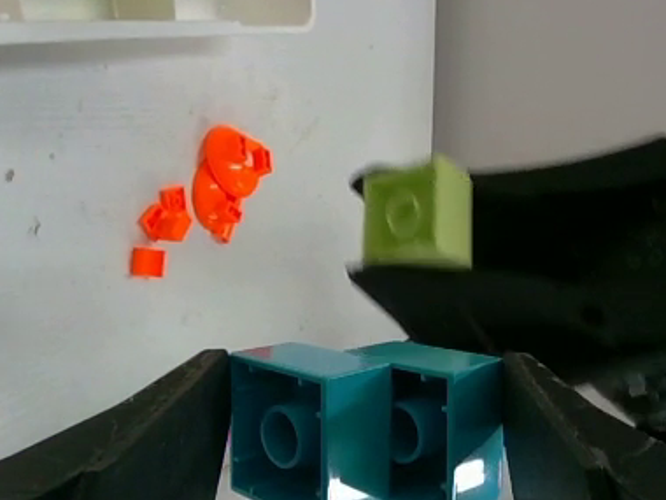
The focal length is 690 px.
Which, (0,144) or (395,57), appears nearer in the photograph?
(0,144)

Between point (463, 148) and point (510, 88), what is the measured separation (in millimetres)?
90

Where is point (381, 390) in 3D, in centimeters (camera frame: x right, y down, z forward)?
(1.0, 2.8, 13.7)

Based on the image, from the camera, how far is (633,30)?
0.731 meters

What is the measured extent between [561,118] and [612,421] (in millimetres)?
740

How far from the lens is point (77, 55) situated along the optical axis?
1.137 ft

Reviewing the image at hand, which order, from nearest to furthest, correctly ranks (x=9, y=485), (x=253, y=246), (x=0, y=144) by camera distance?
(x=9, y=485) < (x=0, y=144) < (x=253, y=246)

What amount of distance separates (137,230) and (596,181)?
9.78 inches

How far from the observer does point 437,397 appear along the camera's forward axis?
0.137 m

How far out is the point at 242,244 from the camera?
0.480 meters

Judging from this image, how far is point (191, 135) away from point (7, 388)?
7.00 inches

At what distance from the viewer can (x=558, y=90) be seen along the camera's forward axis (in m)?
0.776

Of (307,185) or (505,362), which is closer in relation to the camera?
(505,362)

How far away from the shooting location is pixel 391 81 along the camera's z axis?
27.11 inches

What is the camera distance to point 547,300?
0.230 m

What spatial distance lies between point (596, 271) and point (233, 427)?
15.4cm

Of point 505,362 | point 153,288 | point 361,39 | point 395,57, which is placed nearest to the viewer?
point 505,362

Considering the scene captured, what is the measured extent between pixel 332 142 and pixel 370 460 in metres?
0.469

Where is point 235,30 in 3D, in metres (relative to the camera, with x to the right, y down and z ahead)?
(-0.047, -0.108, 0.350)

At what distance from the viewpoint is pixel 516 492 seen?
5.27 inches

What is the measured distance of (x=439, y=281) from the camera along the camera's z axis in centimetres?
23.6

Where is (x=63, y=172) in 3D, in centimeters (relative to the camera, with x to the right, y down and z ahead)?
(-12.7, -3.6, 34.3)

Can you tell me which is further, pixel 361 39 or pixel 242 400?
pixel 361 39
